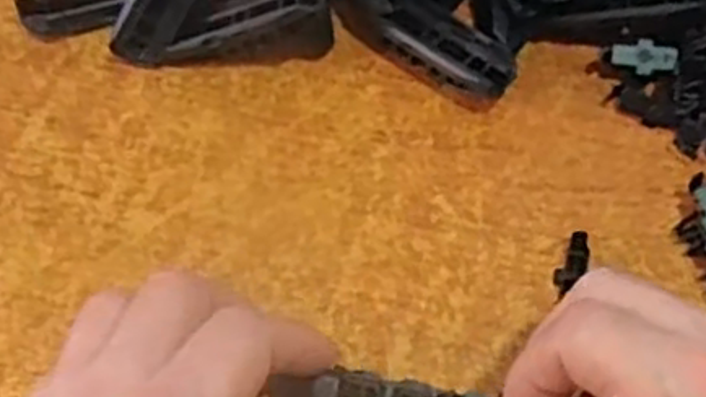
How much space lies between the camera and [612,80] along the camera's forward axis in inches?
16.20

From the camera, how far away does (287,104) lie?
1.347 feet

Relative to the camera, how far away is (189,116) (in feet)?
1.337

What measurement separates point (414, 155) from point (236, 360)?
0.136m

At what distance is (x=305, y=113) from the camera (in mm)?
408

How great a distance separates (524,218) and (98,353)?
0.536ft

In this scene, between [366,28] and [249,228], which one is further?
[366,28]

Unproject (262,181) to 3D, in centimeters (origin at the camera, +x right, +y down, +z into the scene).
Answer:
(-3.4, -0.6, 39.1)

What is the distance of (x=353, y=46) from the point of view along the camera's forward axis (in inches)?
16.75

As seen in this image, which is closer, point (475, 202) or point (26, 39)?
point (475, 202)

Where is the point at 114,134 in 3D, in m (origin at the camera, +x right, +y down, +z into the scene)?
(-0.092, -0.025, 0.404)

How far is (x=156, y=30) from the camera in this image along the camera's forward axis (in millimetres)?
416

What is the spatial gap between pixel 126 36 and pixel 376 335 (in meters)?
0.157

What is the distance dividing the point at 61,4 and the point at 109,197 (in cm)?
9.1

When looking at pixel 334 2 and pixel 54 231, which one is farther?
pixel 334 2

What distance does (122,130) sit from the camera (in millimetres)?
405

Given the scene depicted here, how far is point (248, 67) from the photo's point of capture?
16.55 inches

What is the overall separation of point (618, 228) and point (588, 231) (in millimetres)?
12

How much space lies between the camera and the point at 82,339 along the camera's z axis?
0.304 m

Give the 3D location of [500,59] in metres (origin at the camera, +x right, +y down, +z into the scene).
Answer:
(0.057, -0.054, 0.401)

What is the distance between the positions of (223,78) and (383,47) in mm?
66
